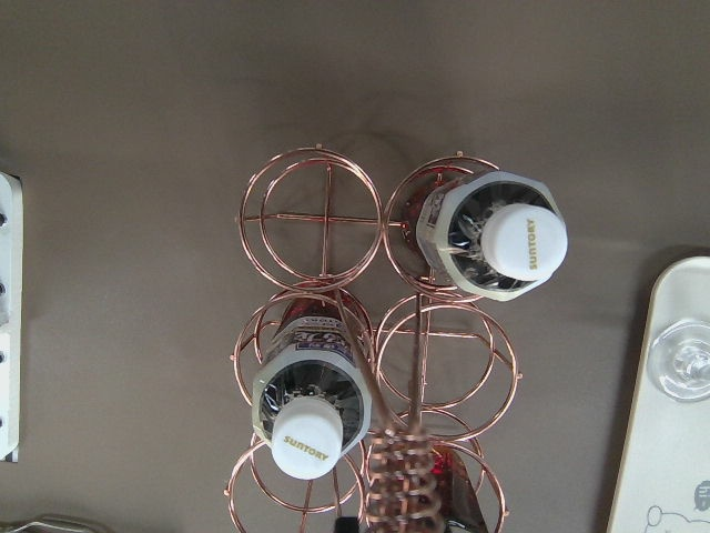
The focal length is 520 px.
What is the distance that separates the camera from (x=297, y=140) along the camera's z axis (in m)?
0.41

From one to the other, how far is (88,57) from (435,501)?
41.2 cm

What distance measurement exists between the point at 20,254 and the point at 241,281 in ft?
0.62

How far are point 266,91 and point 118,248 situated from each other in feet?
0.59

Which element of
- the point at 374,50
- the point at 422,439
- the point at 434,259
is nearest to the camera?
the point at 422,439

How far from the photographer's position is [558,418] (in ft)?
1.42

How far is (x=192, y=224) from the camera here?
0.42 meters

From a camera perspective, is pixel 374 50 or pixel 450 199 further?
pixel 374 50

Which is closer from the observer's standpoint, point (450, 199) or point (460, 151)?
point (450, 199)

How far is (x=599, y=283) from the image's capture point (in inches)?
16.32

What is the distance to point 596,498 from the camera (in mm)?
442

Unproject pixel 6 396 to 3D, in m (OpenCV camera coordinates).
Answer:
(-0.298, 0.109, 0.438)

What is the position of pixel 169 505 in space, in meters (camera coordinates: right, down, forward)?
(-0.168, 0.213, 0.465)

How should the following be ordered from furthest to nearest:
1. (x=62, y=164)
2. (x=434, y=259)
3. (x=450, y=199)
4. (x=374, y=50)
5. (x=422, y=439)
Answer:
(x=62, y=164) > (x=374, y=50) > (x=434, y=259) > (x=450, y=199) > (x=422, y=439)

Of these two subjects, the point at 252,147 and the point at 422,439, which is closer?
the point at 422,439

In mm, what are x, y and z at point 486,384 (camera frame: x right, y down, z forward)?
(110, 97, 433)

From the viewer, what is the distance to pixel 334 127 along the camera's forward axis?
407 millimetres

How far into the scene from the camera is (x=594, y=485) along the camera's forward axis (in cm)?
44.0

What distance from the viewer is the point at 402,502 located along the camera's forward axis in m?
0.19

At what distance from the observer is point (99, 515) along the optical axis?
470 millimetres

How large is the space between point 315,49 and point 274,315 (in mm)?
215

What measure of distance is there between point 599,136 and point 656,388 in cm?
20.9

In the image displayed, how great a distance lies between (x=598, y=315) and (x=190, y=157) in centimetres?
35.4
